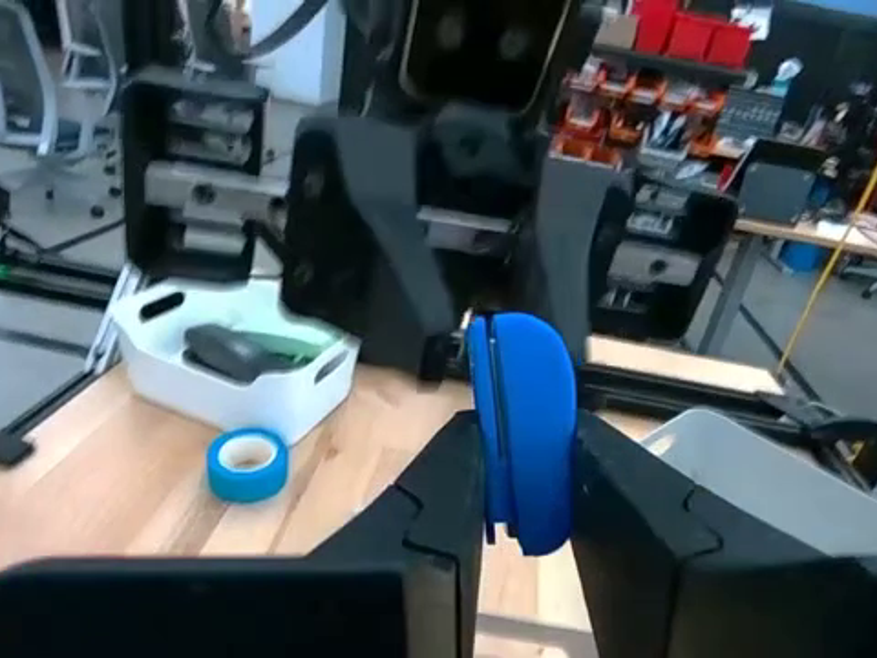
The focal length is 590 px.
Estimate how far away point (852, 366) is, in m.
3.020
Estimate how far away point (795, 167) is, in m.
1.976
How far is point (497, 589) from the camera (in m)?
0.415
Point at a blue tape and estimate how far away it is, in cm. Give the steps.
Location: (247, 457)
Opposite edges: (207, 465), (287, 465)
Apparent span = 287 − 207 = 80 px
Physical span ≈ 5.9 cm
Depth = focal length × physical span ÷ apparent span = 590 × 5.9 ÷ 80 = 43.5 cm
